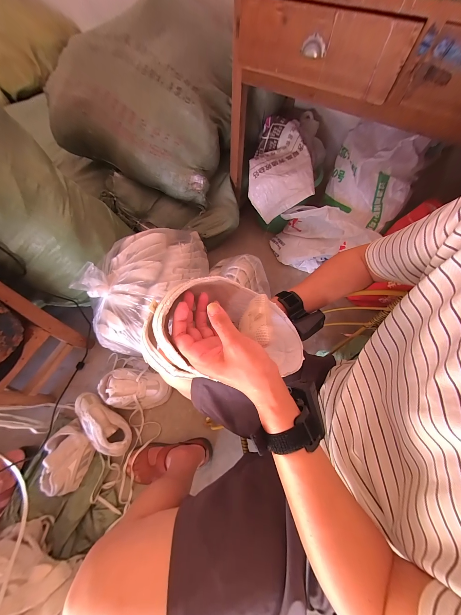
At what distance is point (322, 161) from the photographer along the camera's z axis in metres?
1.00

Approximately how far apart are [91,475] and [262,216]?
119.8cm

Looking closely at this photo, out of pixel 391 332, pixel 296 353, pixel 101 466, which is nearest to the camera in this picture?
pixel 391 332

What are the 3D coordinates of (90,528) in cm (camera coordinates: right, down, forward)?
(-41.1, 64.6, 60.7)

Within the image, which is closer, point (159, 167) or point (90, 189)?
point (159, 167)

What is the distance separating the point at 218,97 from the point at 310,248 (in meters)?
0.68

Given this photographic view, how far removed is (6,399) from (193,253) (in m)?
0.73

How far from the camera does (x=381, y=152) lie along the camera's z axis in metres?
0.70

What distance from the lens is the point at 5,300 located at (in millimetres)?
531

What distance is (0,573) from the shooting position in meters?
0.43

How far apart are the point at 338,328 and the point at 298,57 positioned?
0.89m

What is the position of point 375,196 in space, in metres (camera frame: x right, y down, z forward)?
(0.566, -0.431, 0.806)

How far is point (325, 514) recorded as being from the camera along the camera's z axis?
0.667 ft

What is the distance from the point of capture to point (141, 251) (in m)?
0.68

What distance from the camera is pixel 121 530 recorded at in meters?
0.32

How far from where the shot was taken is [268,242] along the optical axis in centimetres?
119.8

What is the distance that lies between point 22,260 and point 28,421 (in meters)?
0.48

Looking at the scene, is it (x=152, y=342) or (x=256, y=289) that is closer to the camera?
(x=152, y=342)

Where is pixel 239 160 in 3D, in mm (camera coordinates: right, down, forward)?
(40, -660, 930)

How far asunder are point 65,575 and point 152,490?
330 millimetres

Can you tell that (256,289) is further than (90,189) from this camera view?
No

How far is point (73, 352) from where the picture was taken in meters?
0.86

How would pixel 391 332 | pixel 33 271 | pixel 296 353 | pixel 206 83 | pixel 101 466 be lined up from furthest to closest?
pixel 206 83 → pixel 101 466 → pixel 33 271 → pixel 296 353 → pixel 391 332
